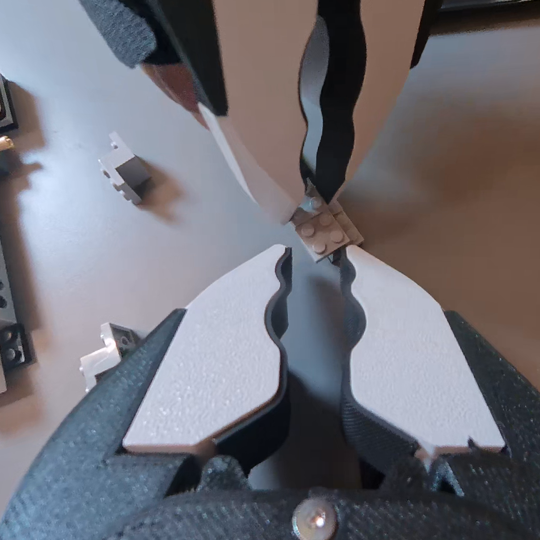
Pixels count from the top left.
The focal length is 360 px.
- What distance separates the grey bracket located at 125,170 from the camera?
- 16.3 centimetres
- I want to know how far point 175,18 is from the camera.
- 7.4 centimetres
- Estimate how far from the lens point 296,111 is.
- 10.1 centimetres
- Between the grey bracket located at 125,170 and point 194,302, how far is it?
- 9.0 centimetres
